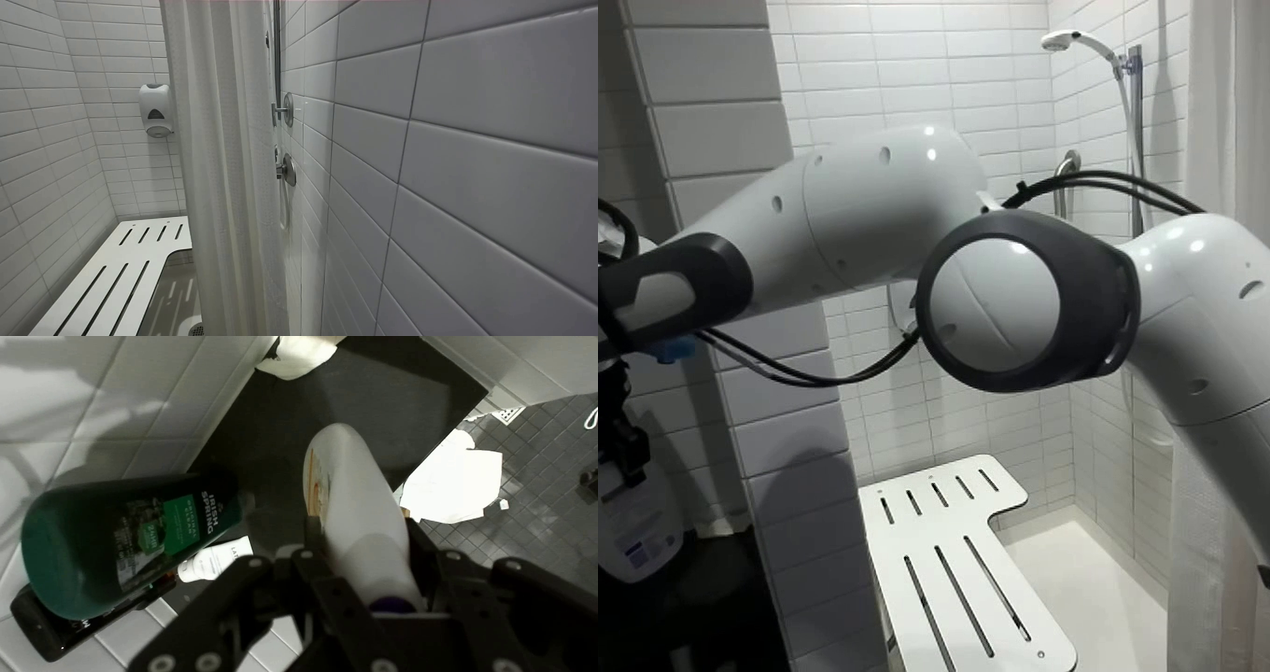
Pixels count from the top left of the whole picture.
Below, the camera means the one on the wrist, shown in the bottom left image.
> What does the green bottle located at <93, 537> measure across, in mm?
82 mm.
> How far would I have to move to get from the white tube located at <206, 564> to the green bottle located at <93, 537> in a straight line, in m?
0.230 m.
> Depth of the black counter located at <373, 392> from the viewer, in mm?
354 mm.
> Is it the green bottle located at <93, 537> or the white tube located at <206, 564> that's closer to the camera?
The green bottle.
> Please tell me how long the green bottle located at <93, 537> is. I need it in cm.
17.4 cm.
